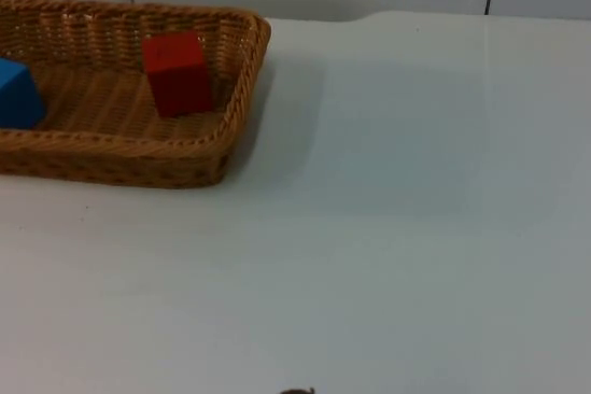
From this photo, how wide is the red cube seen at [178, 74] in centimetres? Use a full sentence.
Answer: To fit around the red cube seen at [178, 74], the fingers should spread 5.1 cm.
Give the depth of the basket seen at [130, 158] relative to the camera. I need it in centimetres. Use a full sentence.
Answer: By my estimate, the basket seen at [130, 158] is 49.1 cm from the camera.
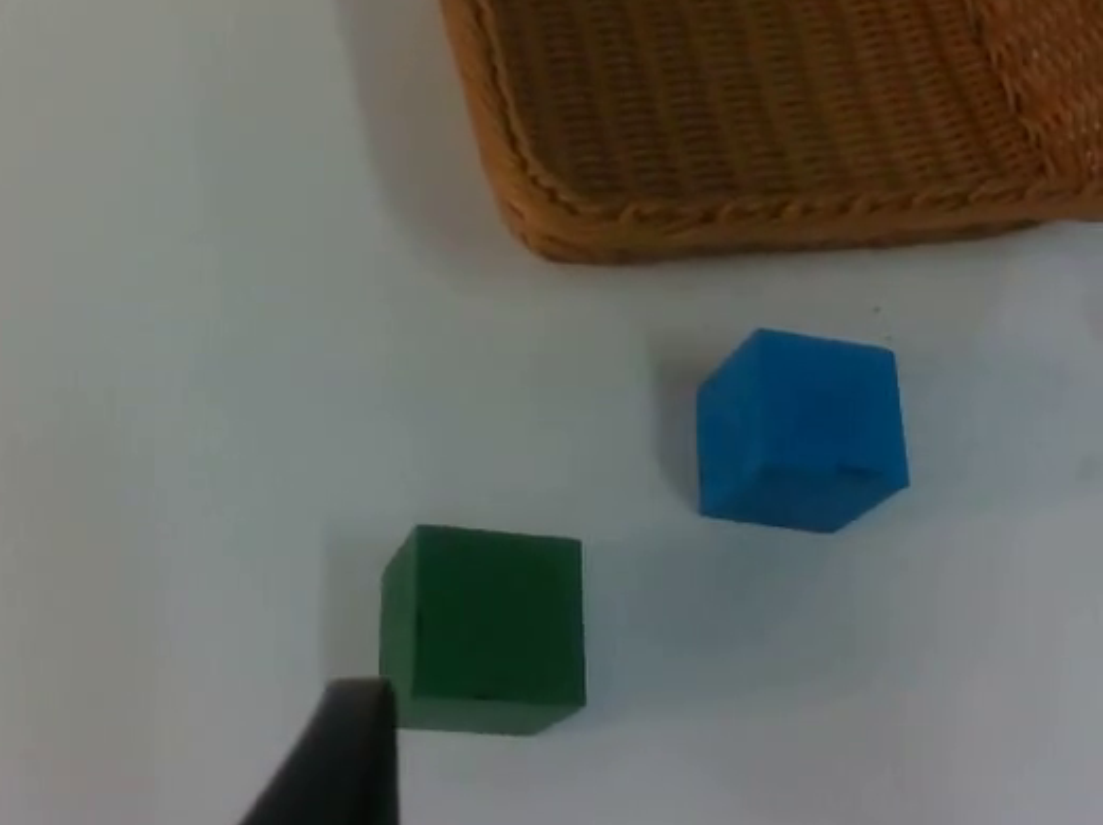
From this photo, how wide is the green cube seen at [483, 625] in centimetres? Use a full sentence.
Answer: To fit around the green cube seen at [483, 625], the fingers should spread 6.1 cm.
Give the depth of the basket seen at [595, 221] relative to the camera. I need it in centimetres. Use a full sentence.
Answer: By my estimate, the basket seen at [595, 221] is 40.7 cm from the camera.
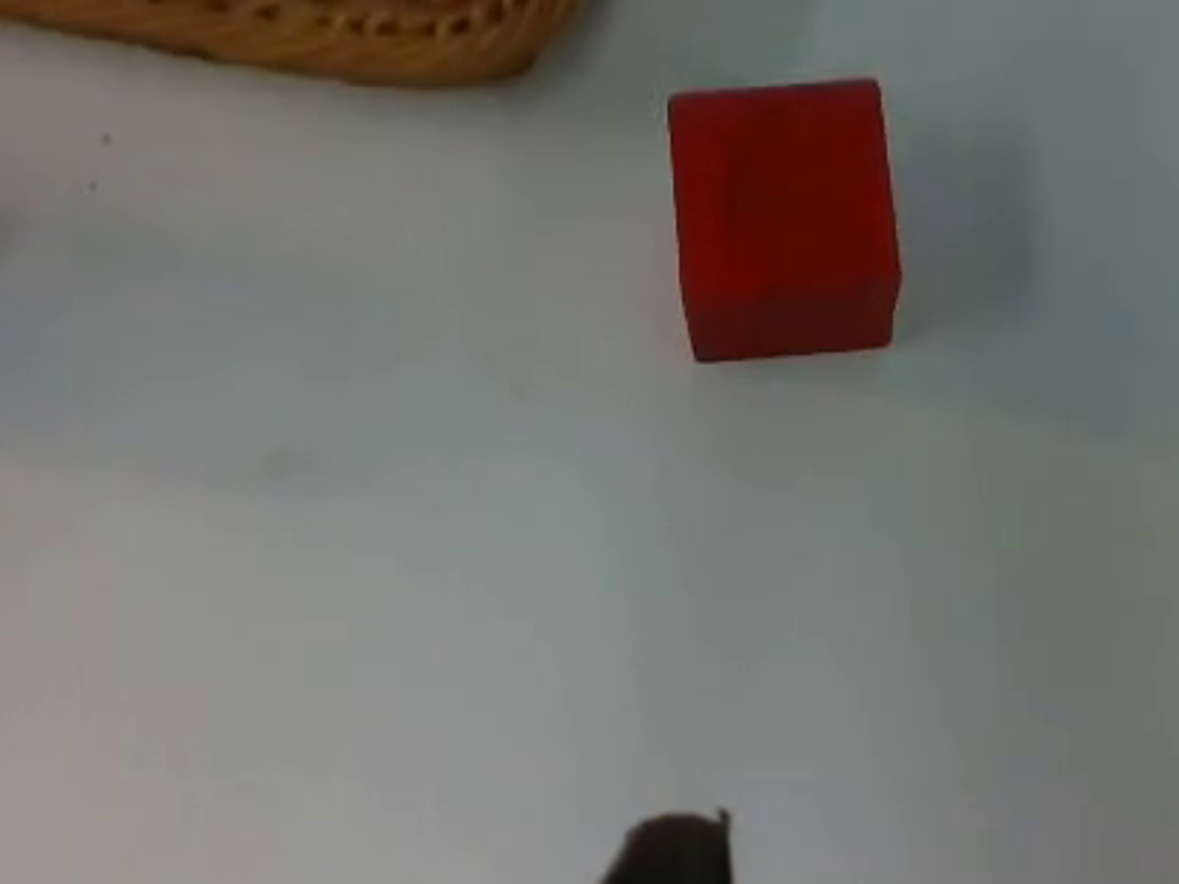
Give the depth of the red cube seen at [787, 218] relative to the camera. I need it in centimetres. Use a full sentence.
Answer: By my estimate, the red cube seen at [787, 218] is 38.8 cm from the camera.
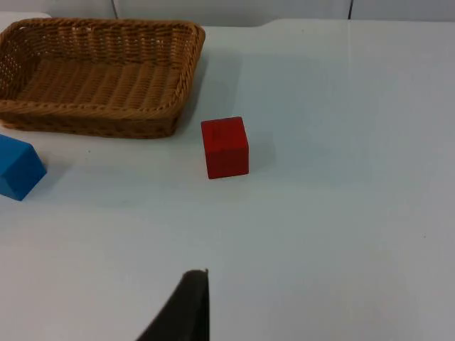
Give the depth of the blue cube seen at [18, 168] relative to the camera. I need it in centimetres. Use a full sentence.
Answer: By my estimate, the blue cube seen at [18, 168] is 48.2 cm from the camera.
